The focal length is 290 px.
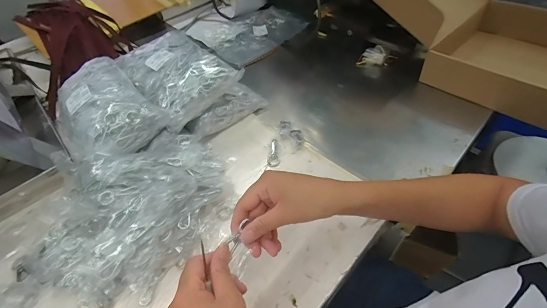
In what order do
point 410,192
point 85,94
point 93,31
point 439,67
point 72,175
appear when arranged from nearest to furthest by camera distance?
point 410,192
point 72,175
point 85,94
point 439,67
point 93,31

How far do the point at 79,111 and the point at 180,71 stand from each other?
0.182 m

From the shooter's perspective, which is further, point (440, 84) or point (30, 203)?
point (440, 84)

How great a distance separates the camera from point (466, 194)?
0.397m

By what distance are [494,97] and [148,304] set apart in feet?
2.385

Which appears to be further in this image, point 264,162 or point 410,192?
point 264,162

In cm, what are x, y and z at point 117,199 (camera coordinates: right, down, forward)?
(-23.4, 6.9, 44.1)

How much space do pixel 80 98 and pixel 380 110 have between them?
2.412 feet

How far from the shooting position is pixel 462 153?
21.29 inches

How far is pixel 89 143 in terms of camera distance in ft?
1.569

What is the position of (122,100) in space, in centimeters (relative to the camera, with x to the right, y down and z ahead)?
(-25.4, -9.0, 49.6)

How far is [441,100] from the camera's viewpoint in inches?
27.41

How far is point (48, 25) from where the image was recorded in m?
0.858

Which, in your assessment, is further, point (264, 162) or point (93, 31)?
point (93, 31)

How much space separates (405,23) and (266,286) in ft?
1.913

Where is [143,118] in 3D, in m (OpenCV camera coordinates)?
(-0.219, -0.060, 0.494)

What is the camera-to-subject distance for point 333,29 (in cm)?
82.6

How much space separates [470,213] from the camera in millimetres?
398

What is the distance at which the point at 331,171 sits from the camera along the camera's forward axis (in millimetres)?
549

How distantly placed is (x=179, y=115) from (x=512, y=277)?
1.655 ft

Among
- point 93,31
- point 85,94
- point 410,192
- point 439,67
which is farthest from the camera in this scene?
point 93,31

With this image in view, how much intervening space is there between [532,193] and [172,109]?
54.3 cm

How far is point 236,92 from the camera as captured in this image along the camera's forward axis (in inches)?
24.90
